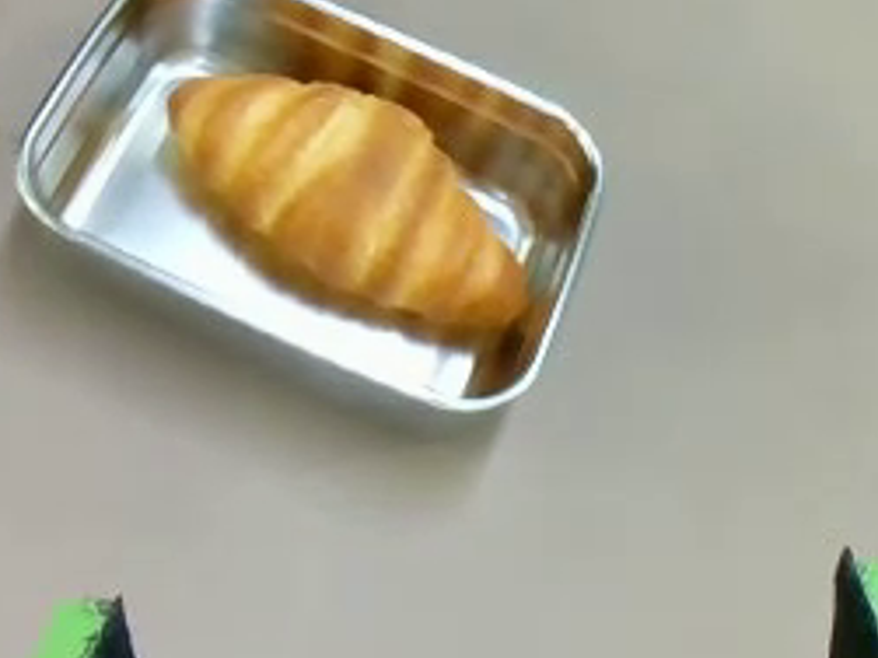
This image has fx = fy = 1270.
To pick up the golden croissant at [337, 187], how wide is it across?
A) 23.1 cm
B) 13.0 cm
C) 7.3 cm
C)
